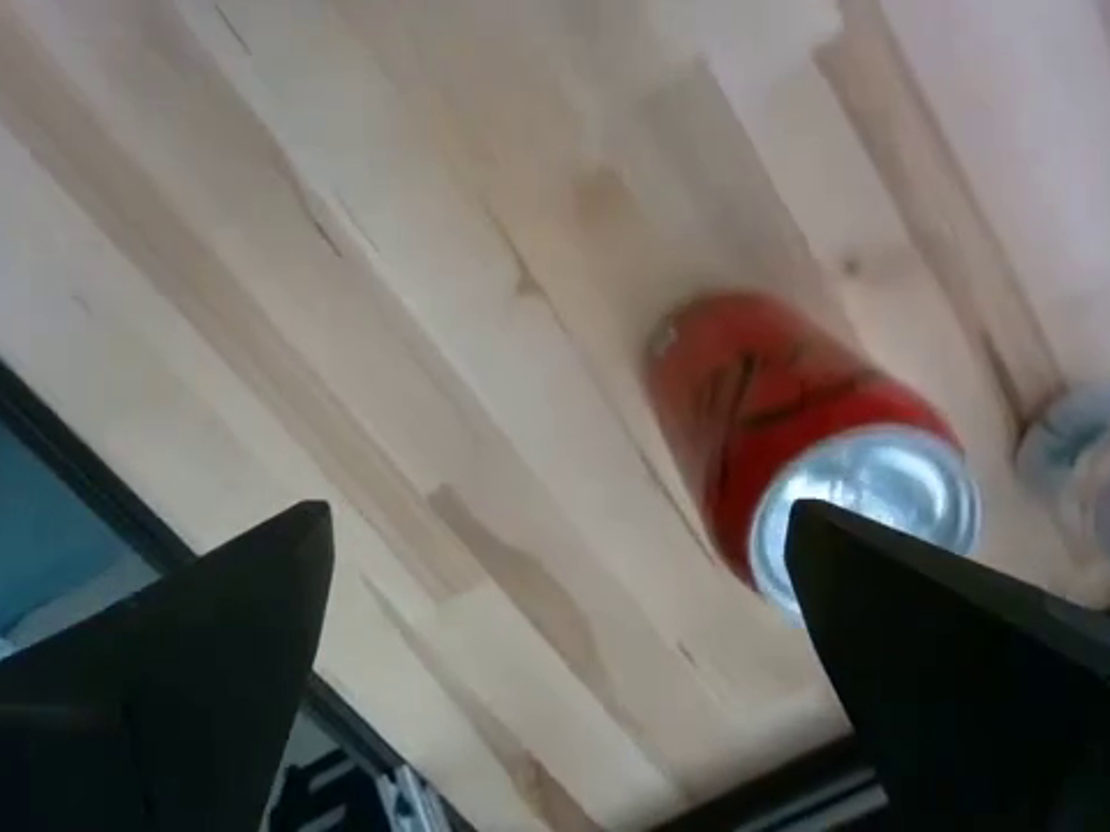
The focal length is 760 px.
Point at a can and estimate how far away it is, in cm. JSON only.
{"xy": [792, 426], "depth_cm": 17.6}
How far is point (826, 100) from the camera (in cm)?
25.3
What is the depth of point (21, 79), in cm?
25.0
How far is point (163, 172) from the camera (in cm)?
26.2
